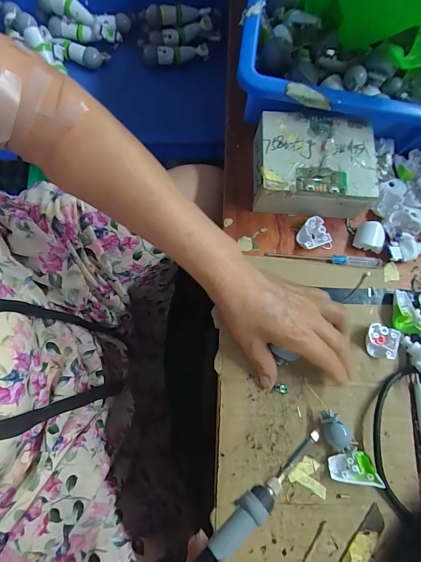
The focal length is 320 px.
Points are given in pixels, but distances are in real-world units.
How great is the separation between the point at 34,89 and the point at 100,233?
0.180 m

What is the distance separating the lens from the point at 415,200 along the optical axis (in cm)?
36.8

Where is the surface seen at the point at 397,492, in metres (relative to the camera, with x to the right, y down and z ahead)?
(0.173, 0.197, 0.298)

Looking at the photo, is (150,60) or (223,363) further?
(150,60)

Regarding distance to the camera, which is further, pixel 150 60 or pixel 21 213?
pixel 150 60

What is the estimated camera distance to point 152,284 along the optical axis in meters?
0.495

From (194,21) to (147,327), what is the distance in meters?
0.636

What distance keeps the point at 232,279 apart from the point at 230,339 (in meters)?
0.077

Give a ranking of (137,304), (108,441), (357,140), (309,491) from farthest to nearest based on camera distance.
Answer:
(137,304), (108,441), (357,140), (309,491)

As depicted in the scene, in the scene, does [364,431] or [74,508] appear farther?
[74,508]

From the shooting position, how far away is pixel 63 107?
23.2 centimetres

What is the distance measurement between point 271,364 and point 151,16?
72.1 centimetres

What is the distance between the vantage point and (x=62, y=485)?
0.357 m

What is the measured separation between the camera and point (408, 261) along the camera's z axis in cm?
36.3

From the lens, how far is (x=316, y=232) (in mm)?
356

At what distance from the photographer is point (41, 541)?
1.048 feet

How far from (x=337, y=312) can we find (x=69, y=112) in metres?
0.272

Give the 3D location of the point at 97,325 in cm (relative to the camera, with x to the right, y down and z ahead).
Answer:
(-15.6, 6.2, 44.5)

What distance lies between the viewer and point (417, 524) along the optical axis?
0.283m

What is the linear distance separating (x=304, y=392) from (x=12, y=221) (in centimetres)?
35.7

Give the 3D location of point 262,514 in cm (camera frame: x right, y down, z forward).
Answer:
(3.7, 16.6, 23.0)

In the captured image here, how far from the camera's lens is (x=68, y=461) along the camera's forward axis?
37.5cm

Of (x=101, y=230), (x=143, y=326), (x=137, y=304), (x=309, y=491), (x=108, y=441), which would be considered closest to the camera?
(x=309, y=491)
